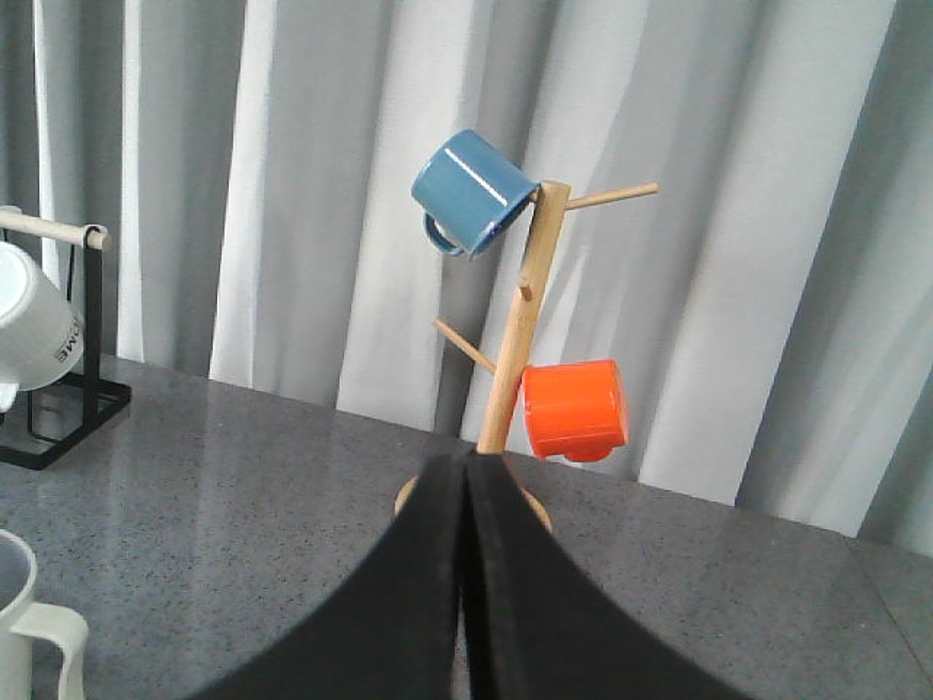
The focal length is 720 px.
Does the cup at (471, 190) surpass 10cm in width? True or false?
false
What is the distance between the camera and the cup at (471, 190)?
0.480m
